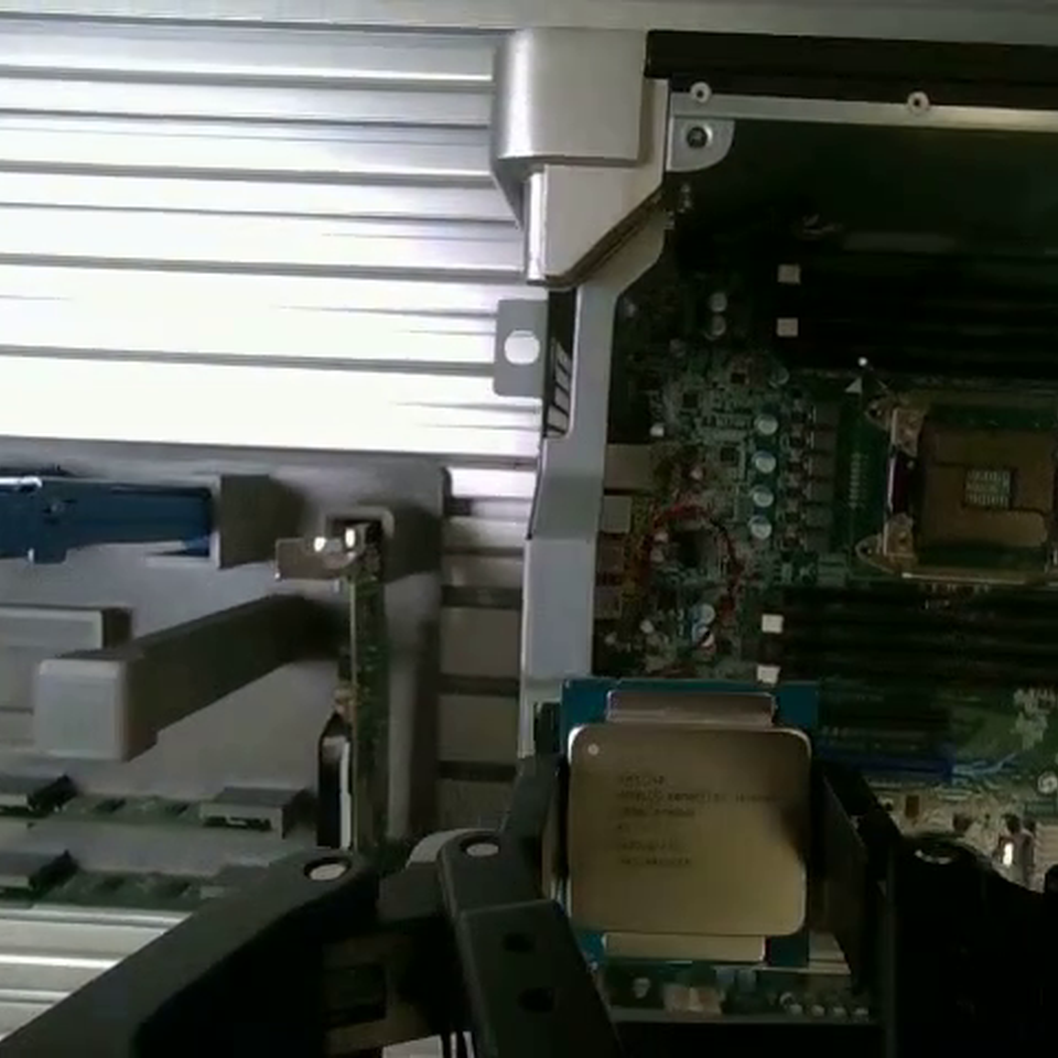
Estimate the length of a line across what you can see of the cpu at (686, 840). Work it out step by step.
Real size: about 4.4 cm
Edges: (684, 963), (690, 683)
Size in the image = sqrt((690 - 684)^2 + (963 - 683)^2) = 280 px
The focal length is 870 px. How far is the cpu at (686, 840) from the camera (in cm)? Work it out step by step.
Depth = focal length * real size / size in the image = 870 * 4.4 / 280 = 13.7 cm
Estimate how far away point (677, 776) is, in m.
0.135
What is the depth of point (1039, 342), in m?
0.351
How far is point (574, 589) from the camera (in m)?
0.210
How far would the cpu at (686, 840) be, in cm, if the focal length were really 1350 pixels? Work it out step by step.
Depth = focal length * real size / size in the image = 1350 * 4.4 / 280 = 21.2 cm
